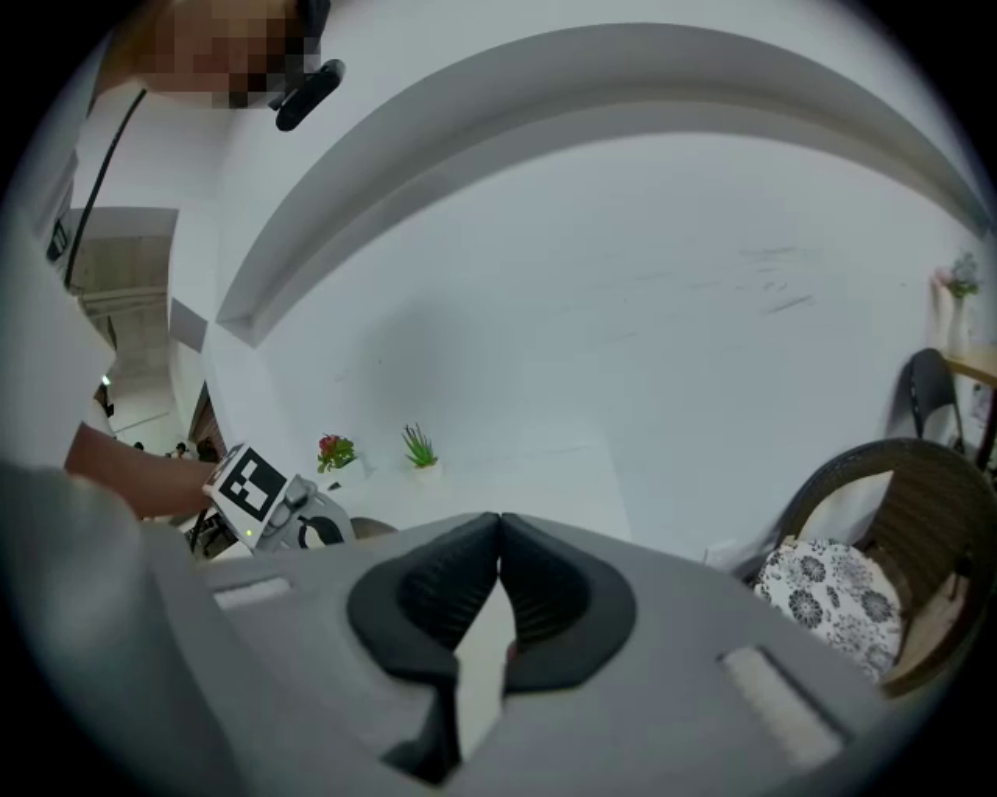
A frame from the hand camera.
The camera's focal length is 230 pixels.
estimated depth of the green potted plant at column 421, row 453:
0.47 m
